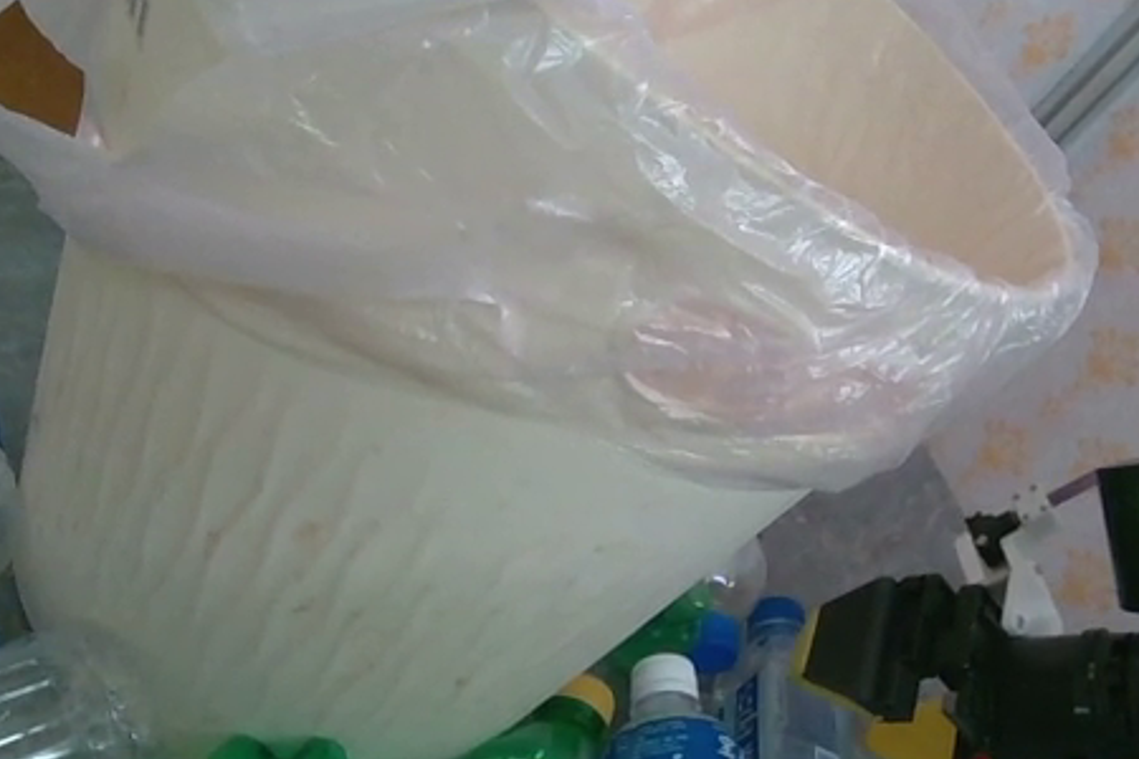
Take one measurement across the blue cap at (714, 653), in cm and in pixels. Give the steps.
Physical span ≈ 3.3 cm
Edges: (705, 678), (728, 616)
Span in pixels = sqrt((728 - 705)^2 + (678 - 616)^2) = 66 px
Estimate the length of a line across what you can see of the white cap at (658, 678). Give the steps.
Physical span ≈ 3.0 cm
Edges: (630, 683), (695, 672)
Span in pixels = sqrt((695 - 630)^2 + (683 - 672)^2) = 66 px
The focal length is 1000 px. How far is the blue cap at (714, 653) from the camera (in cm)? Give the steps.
Depth = focal length * physical span / span in pixels = 1000 * 3.3 / 66 = 50.0 cm
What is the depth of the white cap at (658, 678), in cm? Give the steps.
Depth = focal length * physical span / span in pixels = 1000 * 3.0 / 66 = 45.5 cm
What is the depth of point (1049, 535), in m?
0.46
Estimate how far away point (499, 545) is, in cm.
24.6
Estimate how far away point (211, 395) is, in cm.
23.0
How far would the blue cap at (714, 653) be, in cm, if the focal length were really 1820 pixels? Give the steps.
Depth = focal length * physical span / span in pixels = 1820 * 3.3 / 66 = 91.0 cm
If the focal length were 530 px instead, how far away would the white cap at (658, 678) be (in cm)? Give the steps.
Depth = focal length * physical span / span in pixels = 530 * 3.0 / 66 = 24.1 cm
